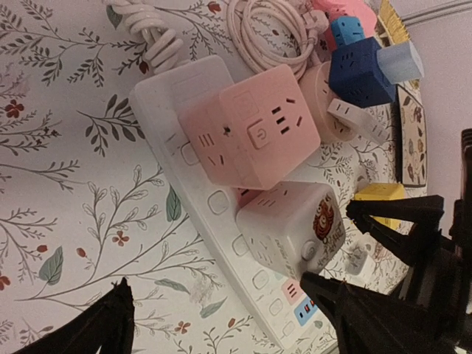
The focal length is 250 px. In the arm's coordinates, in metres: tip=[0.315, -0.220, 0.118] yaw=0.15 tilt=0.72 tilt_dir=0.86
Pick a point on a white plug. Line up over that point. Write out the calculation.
White plug: pixel (351, 116)
Spot straight below the gripper: (155, 239)
Gap right in the picture ≈ 0.164 m
Gap up in the picture ≈ 0.107 m
Picture right, in the arm's axes = (cos(yaw), sin(yaw)) = (cos(0.15), sin(0.15)) = (0.989, 0.149)
Picture up, in the arm's axes = (-sin(yaw), cos(yaw)) = (-0.149, 0.989)
Move = gap right · picture right + gap up · picture up = 0.164 · (0.989, 0.149) + 0.107 · (-0.149, 0.989) = (0.146, 0.130) m
Goal = tip + move = (0.315, -0.220) + (0.146, 0.130) = (0.461, -0.090) m
Length of the move = √(0.146² + 0.130²) = 0.195 m
Lined up already (within 0.02 m)? 0.195 ≥ 0.02, so no
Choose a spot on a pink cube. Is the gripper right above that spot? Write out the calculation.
Pink cube: pixel (251, 133)
Spot straight below the gripper: (155, 239)
Gap right in the picture ≈ 0.025 m
Gap up in the picture ≈ 0.073 m
Picture right, in the arm's axes = (cos(yaw), sin(yaw)) = (cos(0.15), sin(0.15)) = (0.989, 0.149)
Picture up, in the arm's axes = (-sin(yaw), cos(yaw)) = (-0.149, 0.989)
Move = gap right · picture right + gap up · picture up = 0.025 · (0.989, 0.149) + 0.073 · (-0.149, 0.989) = (0.014, 0.076) m
Goal = tip + move = (0.315, -0.220) + (0.014, 0.076) = (0.329, -0.144) m
Length of the move = √(0.014² + 0.076²) = 0.077 m
Lined up (within 0.02 m)? 0.077 ≥ 0.02, so no
